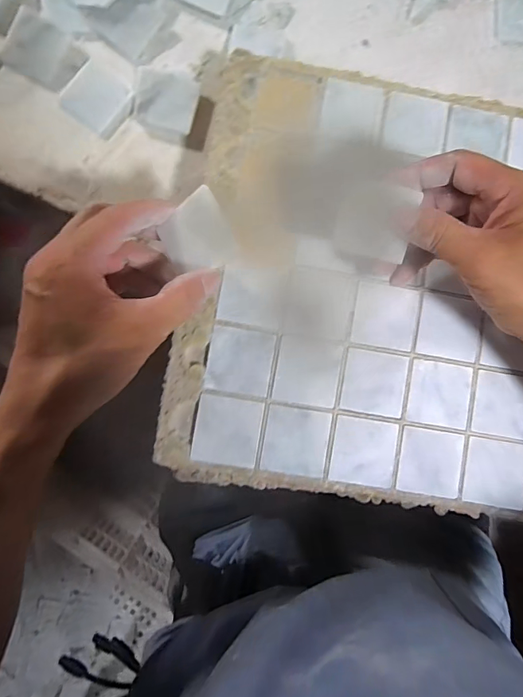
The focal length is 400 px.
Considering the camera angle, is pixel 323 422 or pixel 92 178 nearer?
pixel 323 422

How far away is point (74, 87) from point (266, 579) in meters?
0.446

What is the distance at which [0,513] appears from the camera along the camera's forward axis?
0.728 ft

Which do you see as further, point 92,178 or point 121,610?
point 121,610

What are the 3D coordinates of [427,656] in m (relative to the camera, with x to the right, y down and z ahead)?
(0.096, 0.172, 0.244)

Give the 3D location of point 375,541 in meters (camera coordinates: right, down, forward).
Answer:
(0.104, 0.168, 0.373)

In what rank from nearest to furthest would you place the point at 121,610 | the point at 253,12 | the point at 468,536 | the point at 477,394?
the point at 477,394, the point at 253,12, the point at 468,536, the point at 121,610

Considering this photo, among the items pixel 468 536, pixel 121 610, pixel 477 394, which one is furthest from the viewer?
pixel 121 610

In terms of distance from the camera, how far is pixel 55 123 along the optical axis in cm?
34.4

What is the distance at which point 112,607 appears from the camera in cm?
85.9

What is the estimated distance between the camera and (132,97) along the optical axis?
0.334 m

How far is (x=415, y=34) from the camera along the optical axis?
0.323m

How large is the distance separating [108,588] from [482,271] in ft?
3.001

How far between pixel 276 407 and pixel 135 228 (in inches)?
6.22

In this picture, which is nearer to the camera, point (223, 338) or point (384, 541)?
point (223, 338)

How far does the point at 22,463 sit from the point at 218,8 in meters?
0.377

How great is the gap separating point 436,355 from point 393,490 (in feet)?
0.347

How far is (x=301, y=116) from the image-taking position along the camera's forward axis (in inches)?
11.51

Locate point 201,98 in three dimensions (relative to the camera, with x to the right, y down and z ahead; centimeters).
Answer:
(-5.3, -22.2, 33.4)

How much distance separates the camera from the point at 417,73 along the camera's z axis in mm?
327

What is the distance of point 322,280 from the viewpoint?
0.982 feet

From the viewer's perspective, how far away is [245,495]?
0.422 meters

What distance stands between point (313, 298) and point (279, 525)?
211mm
